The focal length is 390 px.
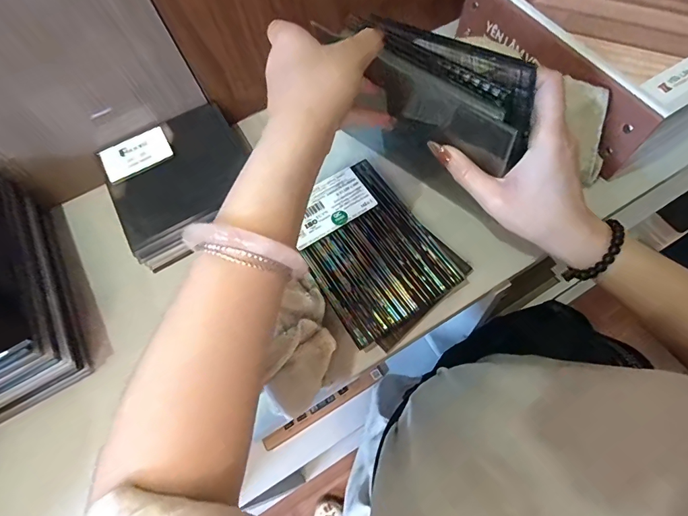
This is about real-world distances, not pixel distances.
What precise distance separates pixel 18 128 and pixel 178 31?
25.3 cm

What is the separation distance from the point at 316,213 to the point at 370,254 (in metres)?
0.06

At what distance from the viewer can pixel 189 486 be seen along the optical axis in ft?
0.56

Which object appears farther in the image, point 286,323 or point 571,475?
point 286,323

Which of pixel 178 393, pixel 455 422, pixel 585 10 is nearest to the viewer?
pixel 178 393

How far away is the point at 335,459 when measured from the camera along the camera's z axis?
1.18 meters

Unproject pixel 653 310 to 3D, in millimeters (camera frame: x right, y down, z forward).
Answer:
(229, 39, 270)

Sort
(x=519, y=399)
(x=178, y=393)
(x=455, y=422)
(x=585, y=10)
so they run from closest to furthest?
(x=178, y=393) → (x=519, y=399) → (x=455, y=422) → (x=585, y=10)

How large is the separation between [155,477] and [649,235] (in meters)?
1.18

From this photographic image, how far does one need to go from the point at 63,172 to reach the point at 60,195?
24mm

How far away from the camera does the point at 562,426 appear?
8.41 inches

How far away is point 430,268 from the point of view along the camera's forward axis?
313 mm

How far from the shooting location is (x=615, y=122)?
0.31 meters

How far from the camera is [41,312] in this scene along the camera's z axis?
0.31 metres

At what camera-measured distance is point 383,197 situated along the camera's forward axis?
0.35m

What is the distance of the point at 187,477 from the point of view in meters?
0.17

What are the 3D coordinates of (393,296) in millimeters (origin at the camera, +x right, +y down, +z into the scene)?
(40, 31, 308)

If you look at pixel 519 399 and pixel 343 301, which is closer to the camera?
pixel 519 399

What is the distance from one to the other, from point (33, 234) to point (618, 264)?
1.563 ft

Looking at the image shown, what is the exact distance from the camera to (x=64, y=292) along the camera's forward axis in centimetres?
35.3

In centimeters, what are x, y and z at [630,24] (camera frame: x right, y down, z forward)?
(25.1, -20.4, 32.1)

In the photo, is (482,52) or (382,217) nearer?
(482,52)

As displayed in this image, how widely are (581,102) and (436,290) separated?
0.20m
